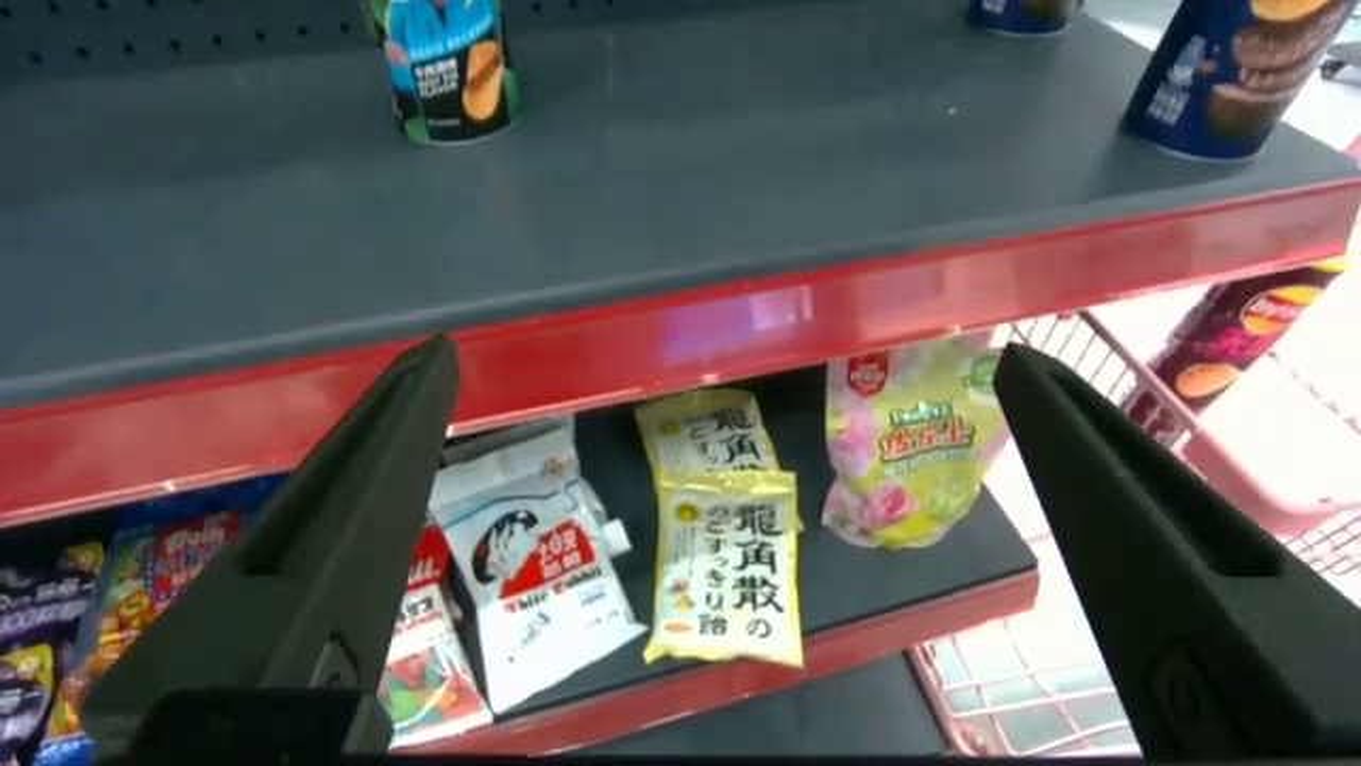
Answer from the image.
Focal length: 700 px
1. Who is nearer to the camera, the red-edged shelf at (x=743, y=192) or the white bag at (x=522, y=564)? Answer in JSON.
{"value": "red-edged shelf"}
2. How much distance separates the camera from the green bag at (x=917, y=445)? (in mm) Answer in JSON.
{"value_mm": 596}
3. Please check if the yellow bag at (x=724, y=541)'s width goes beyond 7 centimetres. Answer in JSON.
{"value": true}
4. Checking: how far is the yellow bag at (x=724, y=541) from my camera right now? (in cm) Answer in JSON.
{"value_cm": 64.0}
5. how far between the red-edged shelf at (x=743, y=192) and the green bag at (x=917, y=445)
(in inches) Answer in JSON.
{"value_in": 13.8}
